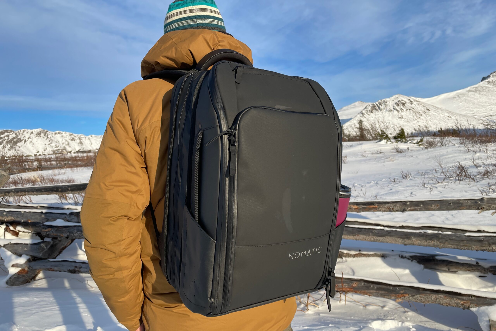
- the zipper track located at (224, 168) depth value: 0.618 m
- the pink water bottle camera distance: 0.818 m
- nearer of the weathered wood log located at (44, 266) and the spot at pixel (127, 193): the spot at pixel (127, 193)
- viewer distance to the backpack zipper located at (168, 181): 0.713 m
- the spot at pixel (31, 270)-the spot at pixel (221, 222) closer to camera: the spot at pixel (221, 222)
